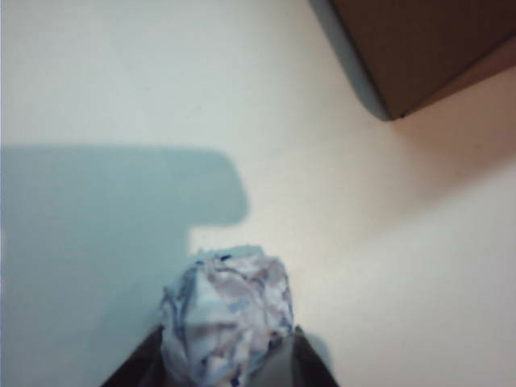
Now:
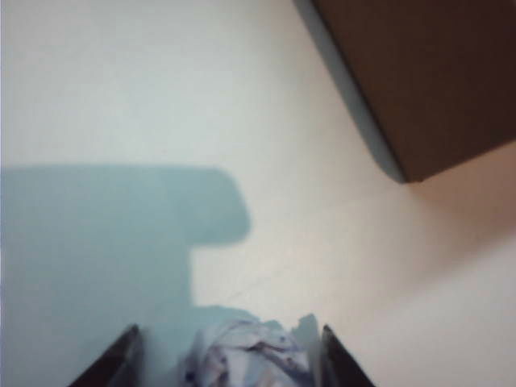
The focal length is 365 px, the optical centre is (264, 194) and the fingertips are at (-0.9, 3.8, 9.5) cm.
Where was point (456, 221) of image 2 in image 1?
[438, 157]
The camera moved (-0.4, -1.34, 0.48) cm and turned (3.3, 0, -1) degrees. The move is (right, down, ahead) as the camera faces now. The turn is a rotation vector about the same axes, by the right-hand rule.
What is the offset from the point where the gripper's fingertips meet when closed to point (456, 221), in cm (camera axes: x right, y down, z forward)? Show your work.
Same point in image 1: (438, 157)
Lens distortion: small
Corrected for the turn = (438, 157) rotated by (-3.3, 0, 1) degrees = (438, 181)
Parallax in y = 181 - 221 = -40 px
Pixels from centre = 181 - 194 = -13 px
Depth = (focal length · move down - pixels from centre · move ahead) / parallax = (365 · (-1.34) - (-13) · 0.48) / (-40) = (-489.1 - (-6.24)) / (-40) = -482.86 / (-40) = 12.1 cm
Right of the camera = (x - centre x) · depth / focal length = (456 - 264) · 12.1 / 365 = 6.4 cm
Down from the camera = (y - centre y) · depth / focal length = (221 - 194) · 12.1 / 365 = 0.9 cm
Offset = (right, down, depth) - fingertips = (6.4, 0.9, 12.1) - (-0.9, 3.8, 9.5) = (7.3, -2.9, 2.6) cm
Would closing now pinch that exact spot? no
